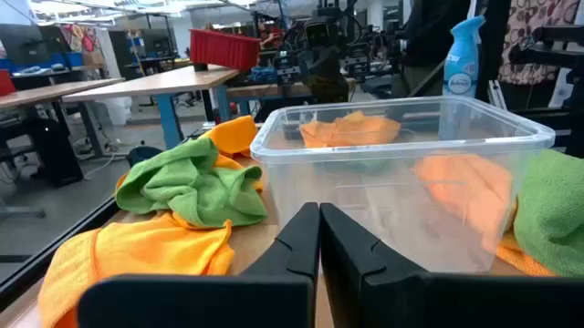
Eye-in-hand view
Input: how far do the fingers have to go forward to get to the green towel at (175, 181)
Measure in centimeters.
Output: 30.8cm
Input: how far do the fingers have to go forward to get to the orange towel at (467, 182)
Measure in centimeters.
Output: 13.5cm
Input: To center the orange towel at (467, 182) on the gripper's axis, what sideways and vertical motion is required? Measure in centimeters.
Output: right 13.8cm; down 4.3cm
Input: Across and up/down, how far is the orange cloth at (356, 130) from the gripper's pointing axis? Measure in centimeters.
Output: right 7.3cm; down 3.6cm
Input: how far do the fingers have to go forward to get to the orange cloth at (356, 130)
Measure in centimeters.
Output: 29.9cm
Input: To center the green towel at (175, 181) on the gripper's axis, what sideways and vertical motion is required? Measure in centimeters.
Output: left 18.7cm; down 11.5cm
